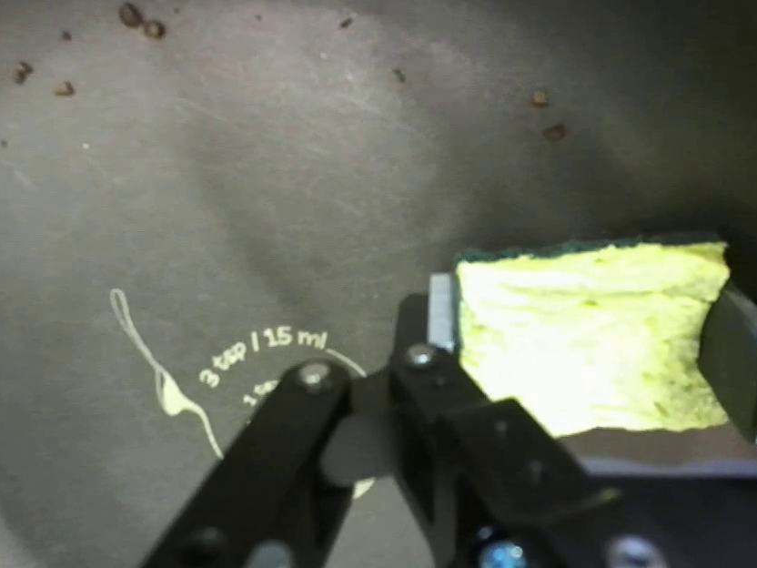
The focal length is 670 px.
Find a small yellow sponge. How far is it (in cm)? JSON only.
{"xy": [581, 320], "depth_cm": 15.6}
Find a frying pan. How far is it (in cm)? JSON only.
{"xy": [161, 232], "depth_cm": 18.1}
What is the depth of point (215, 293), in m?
0.186
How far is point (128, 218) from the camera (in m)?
0.181
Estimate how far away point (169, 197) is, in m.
0.177
